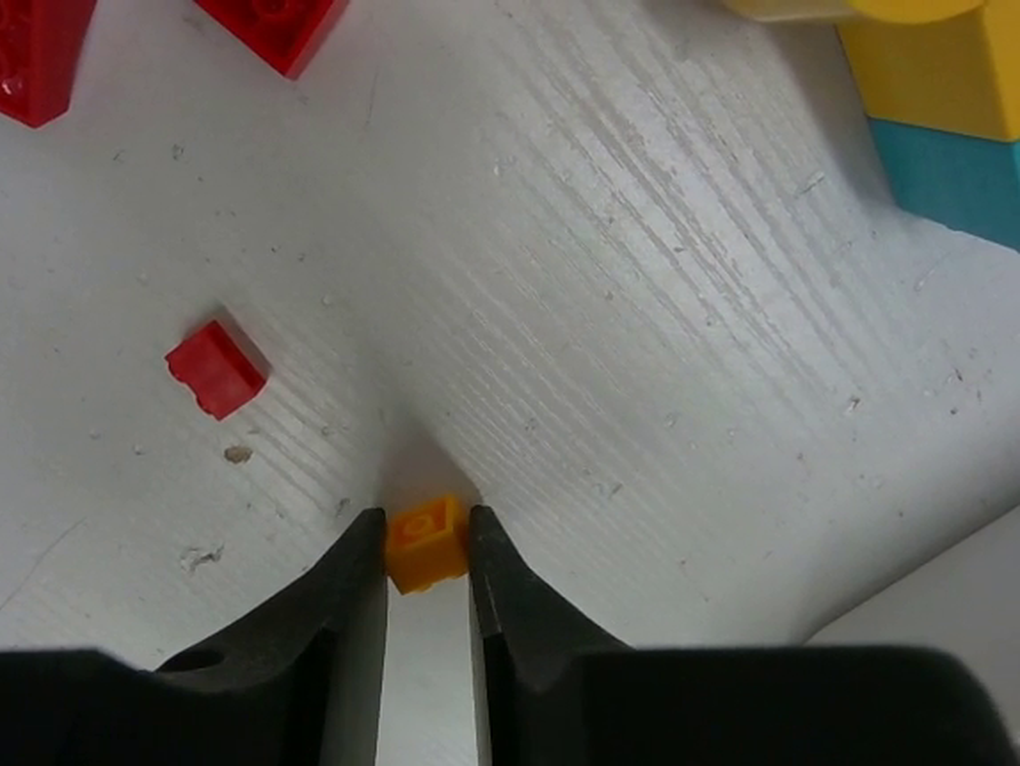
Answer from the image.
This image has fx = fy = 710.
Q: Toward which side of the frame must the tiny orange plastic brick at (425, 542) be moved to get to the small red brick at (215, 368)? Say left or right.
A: left
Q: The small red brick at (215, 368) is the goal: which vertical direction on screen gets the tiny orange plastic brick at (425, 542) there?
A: up
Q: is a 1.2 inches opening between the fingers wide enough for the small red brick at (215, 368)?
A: yes
